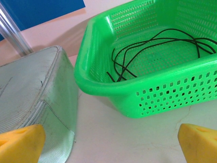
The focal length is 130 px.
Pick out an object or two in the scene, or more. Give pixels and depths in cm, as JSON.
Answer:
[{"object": "grey-green zipped pouch", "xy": [30, 98], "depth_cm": 16.7}]

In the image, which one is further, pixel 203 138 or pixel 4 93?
pixel 4 93

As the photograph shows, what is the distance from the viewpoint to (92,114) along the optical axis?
234mm

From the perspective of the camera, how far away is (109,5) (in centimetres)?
42.0

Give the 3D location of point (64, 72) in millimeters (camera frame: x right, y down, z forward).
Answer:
(-85, -16, 254)

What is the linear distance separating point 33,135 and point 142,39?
374 mm

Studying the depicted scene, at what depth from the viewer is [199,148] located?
0.073 meters

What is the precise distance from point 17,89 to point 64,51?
0.133m

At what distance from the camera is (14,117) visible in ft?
0.480

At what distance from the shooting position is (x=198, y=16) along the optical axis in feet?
0.918

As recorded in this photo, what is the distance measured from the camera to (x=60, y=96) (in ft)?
0.663

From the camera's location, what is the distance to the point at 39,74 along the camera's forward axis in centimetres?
22.0

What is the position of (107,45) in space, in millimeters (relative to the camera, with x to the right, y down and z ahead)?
(-3, -111, 413)

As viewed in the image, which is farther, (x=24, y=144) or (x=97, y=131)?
(x=97, y=131)

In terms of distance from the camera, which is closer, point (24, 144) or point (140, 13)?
point (24, 144)

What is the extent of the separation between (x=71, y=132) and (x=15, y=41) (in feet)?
1.444

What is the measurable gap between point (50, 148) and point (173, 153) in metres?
0.145

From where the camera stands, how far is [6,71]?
285mm
